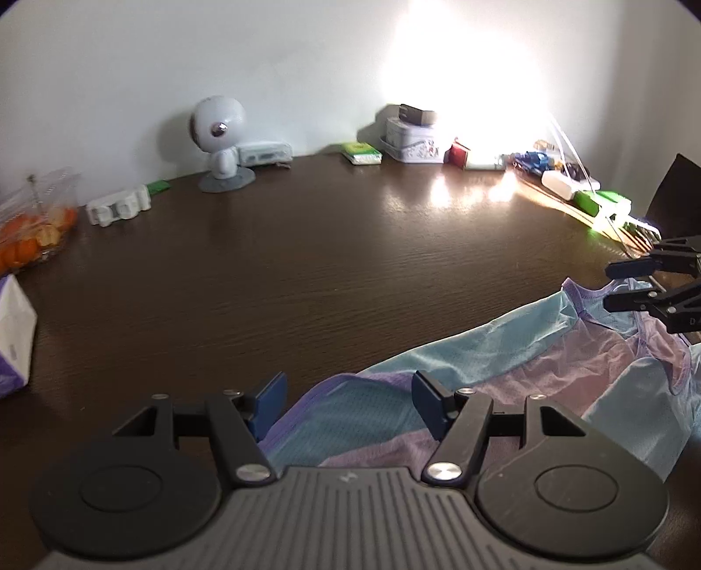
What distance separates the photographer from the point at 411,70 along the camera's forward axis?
1.552 ft

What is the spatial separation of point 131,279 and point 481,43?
687mm

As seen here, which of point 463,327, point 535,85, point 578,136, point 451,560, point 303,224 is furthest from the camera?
point 578,136

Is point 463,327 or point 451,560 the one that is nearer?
point 451,560

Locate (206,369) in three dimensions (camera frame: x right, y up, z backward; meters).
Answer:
(-0.106, -0.054, -0.220)

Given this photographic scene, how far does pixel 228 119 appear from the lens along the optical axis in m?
0.362

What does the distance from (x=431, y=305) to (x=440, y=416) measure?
18.4cm

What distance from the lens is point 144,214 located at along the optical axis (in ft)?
1.248

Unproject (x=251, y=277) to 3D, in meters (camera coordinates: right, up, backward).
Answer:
(-0.092, 0.017, -0.294)

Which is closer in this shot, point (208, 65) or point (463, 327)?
point (463, 327)

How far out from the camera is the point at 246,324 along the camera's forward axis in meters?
0.253

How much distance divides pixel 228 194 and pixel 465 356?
0.365m

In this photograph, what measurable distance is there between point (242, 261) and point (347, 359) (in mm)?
151

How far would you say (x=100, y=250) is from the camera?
12.62 inches

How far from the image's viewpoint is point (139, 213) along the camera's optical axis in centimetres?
38.2

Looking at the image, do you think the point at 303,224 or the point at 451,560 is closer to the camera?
the point at 451,560

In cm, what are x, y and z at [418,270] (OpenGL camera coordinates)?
(6.5, 2.5, -31.2)

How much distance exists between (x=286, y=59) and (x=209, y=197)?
25.3 cm

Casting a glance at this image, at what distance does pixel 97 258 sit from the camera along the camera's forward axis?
0.308m

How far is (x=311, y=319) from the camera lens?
10.30 inches

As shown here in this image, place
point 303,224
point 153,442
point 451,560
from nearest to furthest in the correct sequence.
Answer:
1. point 451,560
2. point 153,442
3. point 303,224

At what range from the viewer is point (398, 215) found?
15.19 inches

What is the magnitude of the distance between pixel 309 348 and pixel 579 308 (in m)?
0.264
